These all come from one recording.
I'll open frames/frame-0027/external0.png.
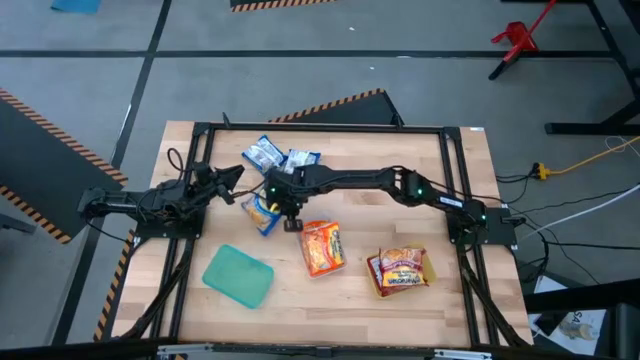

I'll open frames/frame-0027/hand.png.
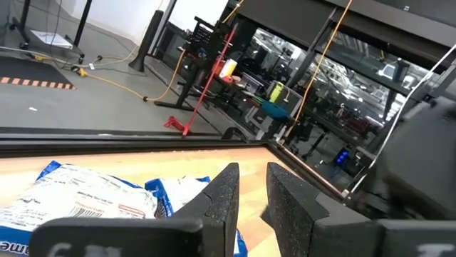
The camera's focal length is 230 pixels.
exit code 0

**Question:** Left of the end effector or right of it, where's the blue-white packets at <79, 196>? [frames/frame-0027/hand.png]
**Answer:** left

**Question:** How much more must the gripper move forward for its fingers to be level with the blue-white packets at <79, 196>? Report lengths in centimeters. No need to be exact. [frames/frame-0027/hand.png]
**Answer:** 9

